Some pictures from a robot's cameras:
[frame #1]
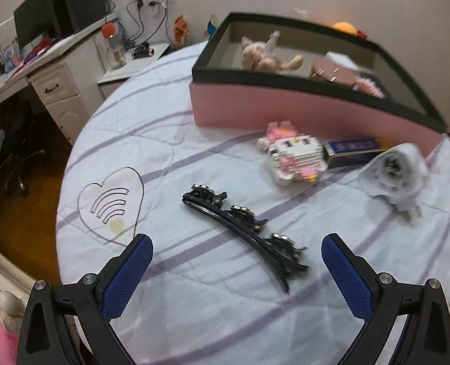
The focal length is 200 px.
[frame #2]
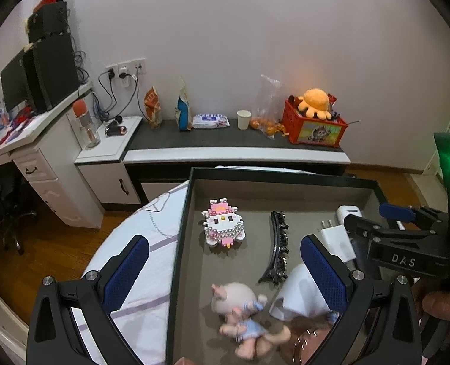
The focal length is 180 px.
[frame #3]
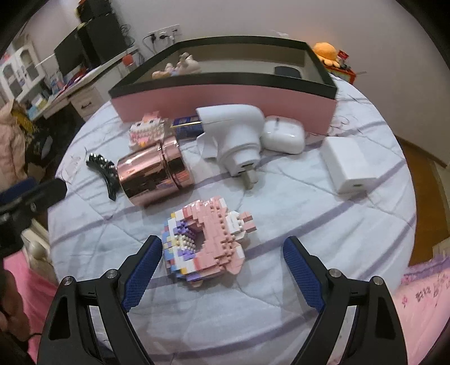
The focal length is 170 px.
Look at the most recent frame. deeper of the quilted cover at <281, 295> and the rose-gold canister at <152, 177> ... the rose-gold canister
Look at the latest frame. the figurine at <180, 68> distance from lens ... 197mm
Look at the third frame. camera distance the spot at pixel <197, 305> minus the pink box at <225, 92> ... -56mm
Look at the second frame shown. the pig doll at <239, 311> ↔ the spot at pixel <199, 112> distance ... 1018mm
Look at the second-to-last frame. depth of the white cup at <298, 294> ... 122mm
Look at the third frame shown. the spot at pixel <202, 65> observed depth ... 284mm
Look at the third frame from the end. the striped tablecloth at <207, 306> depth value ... 105mm
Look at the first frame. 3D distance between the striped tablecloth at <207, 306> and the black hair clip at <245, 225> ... 56mm
